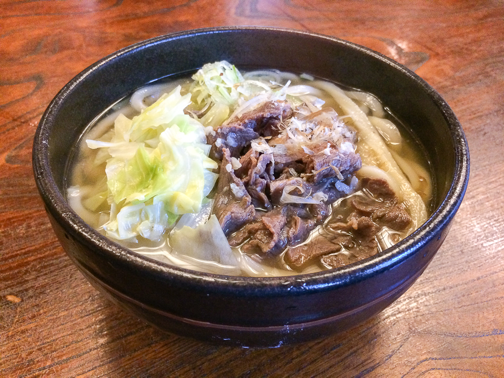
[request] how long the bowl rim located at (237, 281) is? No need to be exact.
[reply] Maybe 17 centimetres.
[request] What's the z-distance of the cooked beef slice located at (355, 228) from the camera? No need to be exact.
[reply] 26 centimetres from the camera.
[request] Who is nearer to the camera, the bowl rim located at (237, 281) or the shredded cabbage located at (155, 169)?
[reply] the bowl rim
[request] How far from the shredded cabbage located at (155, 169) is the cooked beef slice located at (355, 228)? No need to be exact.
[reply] Estimated: 10 centimetres.
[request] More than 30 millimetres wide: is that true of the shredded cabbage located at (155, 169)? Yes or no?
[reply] yes
